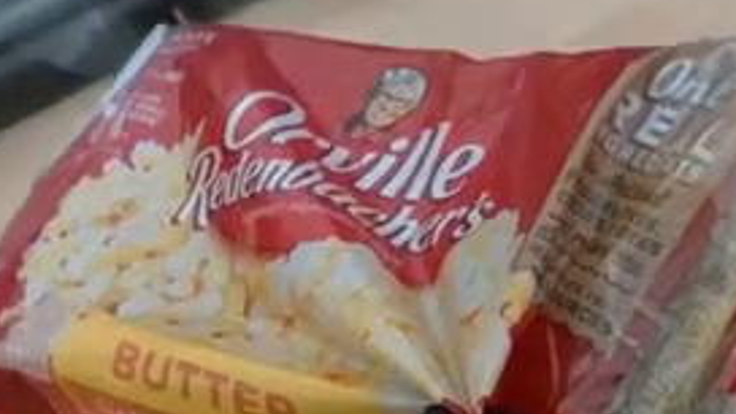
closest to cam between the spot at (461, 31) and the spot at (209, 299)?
The spot at (209, 299).
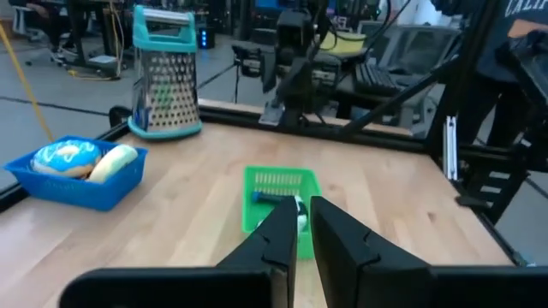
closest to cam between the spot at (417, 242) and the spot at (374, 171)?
The spot at (417, 242).
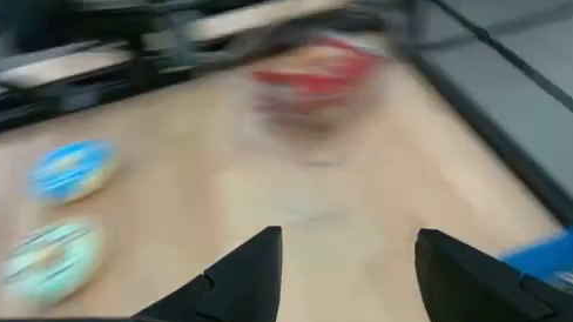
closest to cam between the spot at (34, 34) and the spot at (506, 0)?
The spot at (34, 34).
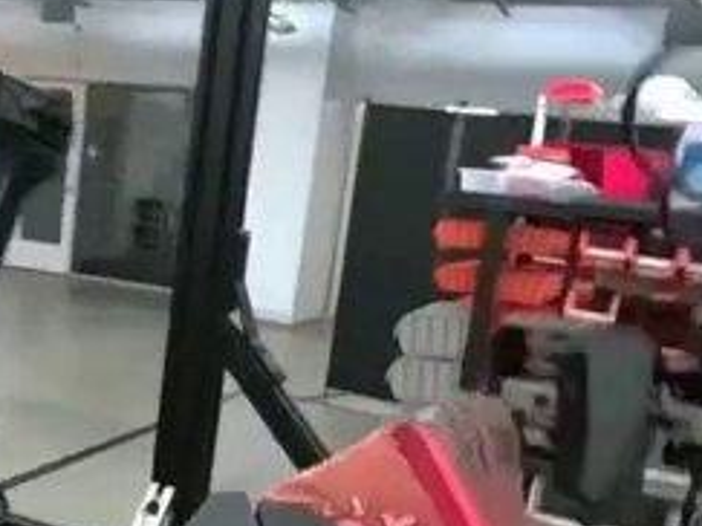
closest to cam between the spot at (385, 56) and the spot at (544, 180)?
The spot at (544, 180).
